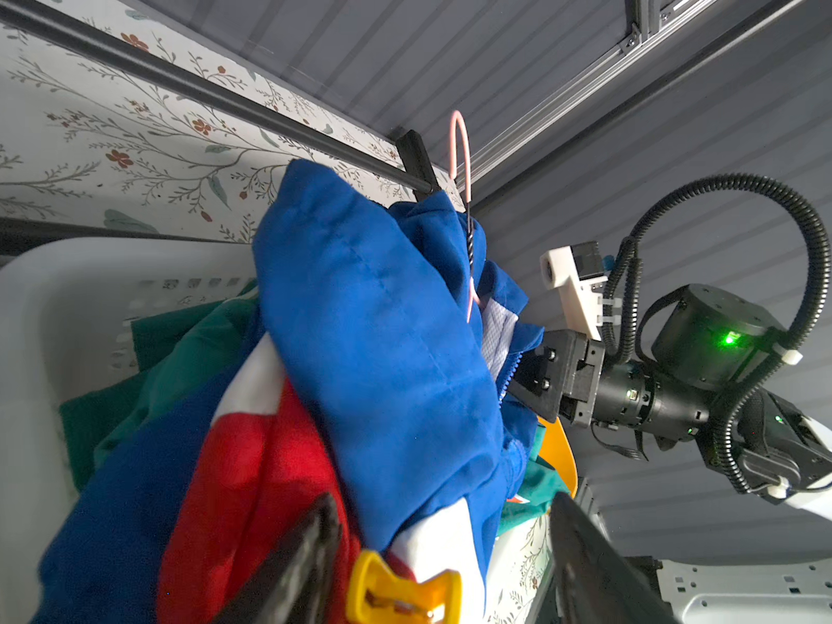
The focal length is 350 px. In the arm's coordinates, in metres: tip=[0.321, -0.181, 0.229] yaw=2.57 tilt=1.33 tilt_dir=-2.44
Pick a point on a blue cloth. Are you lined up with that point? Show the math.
Blue cloth: pixel (362, 271)
Where the gripper would land, going straight down: (413, 515)
Offset right in the picture ≈ -0.034 m
Offset up in the picture ≈ 0.065 m
Picture right, in the arm's axes = (cos(yaw), sin(yaw)) = (cos(2.57), sin(2.57)) = (-0.841, 0.541)
Picture up, in the arm's axes = (-sin(yaw), cos(yaw)) = (-0.541, -0.841)
Move = offset right · picture right + offset up · picture up = -0.034 · (-0.841, 0.541) + 0.065 · (-0.541, -0.841) = (-0.007, -0.073) m
New position = tip + move = (0.321, -0.181) + (-0.007, -0.073) = (0.314, -0.254) m
Length of the move = √((-0.007)² + (-0.073)²) = 0.073 m
Lined up (within 0.02 m)? 0.073 ≥ 0.02, so no
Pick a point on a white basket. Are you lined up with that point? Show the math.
White basket: pixel (61, 304)
Where the gripper would land, going straight down: (413, 515)
Offset right in the picture ≈ -0.100 m
Offset up in the picture ≈ 0.072 m
Picture right, in the arm's axes = (cos(yaw), sin(yaw)) = (cos(2.57), sin(2.57)) = (-0.841, 0.541)
Picture up, in the arm's axes = (-sin(yaw), cos(yaw)) = (-0.541, -0.841)
Move = offset right · picture right + offset up · picture up = -0.100 · (-0.841, 0.541) + 0.072 · (-0.541, -0.841) = (0.045, -0.115) m
New position = tip + move = (0.321, -0.181) + (0.045, -0.115) = (0.366, -0.296) m
Length of the move = √(0.045² + (-0.115)²) = 0.123 m
Lined up (within 0.02 m)? 0.123 ≥ 0.02, so no
